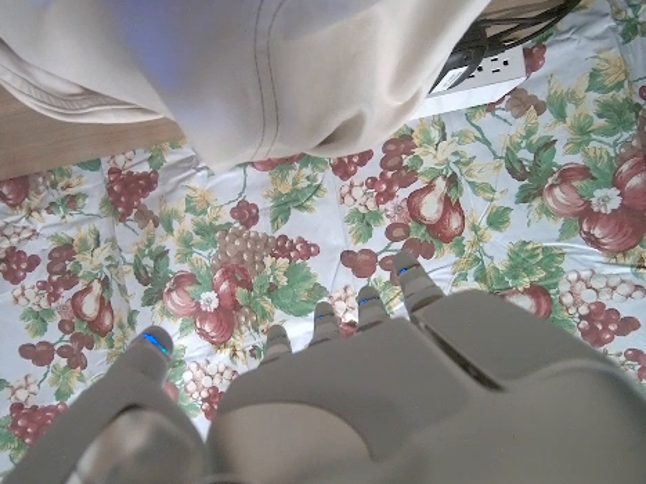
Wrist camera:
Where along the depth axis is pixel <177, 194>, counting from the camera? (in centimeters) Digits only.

44.2

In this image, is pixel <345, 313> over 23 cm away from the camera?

Yes.

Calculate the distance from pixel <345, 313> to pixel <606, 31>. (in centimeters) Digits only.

47.2

